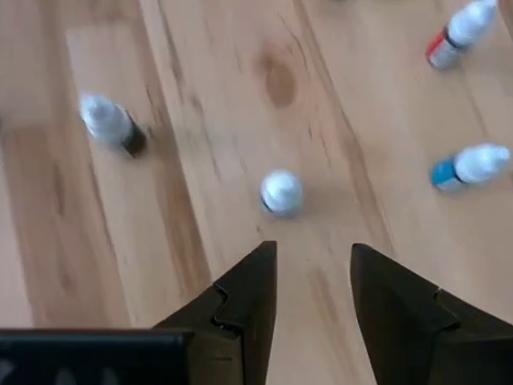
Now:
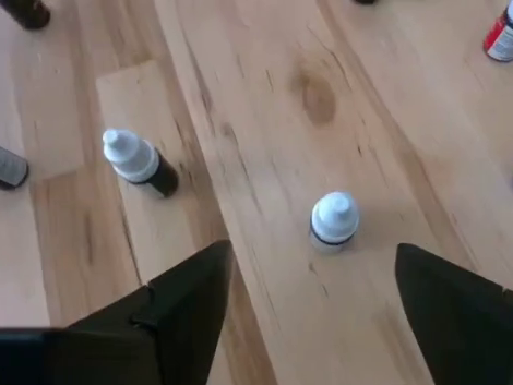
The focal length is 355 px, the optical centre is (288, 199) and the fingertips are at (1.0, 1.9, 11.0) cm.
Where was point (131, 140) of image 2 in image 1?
[109, 108]
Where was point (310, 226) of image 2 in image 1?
[260, 195]
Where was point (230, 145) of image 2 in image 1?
[197, 115]
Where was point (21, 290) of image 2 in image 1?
out of view
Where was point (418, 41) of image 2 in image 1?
[374, 41]
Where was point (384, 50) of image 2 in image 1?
[344, 45]
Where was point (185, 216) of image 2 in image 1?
[150, 176]
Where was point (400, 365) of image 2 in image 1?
[323, 314]
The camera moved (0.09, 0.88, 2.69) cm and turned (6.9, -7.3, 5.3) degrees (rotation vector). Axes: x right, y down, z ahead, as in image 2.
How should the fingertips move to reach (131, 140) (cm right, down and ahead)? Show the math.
Same point in image 1: (109, 108)
Lens distortion: small
Without the rotation = (109, 108) rotated by (-6.9, 7.3, -5.3) degrees = (160, 170)
Disparity in y = 170 − 140 = 30 px
Pixels from centre = 170 − 199 = -29 px
Depth = (focal length × move down − pixels from centre × move ahead) / disparity = (355 × 0.88 − (-29) × 2.69) / 30 = (312.4 − (-78.01)) / 30 = 390.41 / 30 = 13.0 cm
Right of the camera = (x − centre x) × depth / focal length = (131 − 288) × 13.0 / 355 = -5.7 cm
Down from the camera = (y − centre y) × depth / focal length = (140 − 199) × 13.0 / 355 = -2.2 cm
From the fingertips = (right, down, depth) − fingertips = (-5.7, -2.2, 13.0) − (1.0, 1.9, 11.0) = (-6.7, -4.1, 2.0) cm
Would closing now pinch that exact spot? no
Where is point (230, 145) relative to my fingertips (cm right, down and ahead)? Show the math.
Same point in image 1: (197, 115)
Lens distortion: small
Without the rotation = (197, 115) rotated by (-6.9, 7.3, -5.3) degrees = (240, 167)
Disparity in y = 167 − 145 = 22 px
Pixels from centre = 167 − 199 = -32 px
Depth = (focal length × move down − pixels from centre × move ahead) / disparity = (355 × 0.88 − (-32) × 2.69) / 22 = (312.4 − (-86.08)) / 22 = 398.48 / 22 = 18.1 cm
Right of the camera = (x − centre x) × depth / focal length = (230 − 288) × 18.1 / 355 = -3.0 cm
Down from the camera = (y − centre y) × depth / focal length = (145 − 199) × 18.1 / 355 = -2.8 cm
From the fingertips = (right, down, depth) − fingertips = (-3.0, -2.8, 18.1) − (1.0, 1.9, 11.0) = (-4.0, -4.7, 7.1) cm
Would closing now pinch that exact spot? no
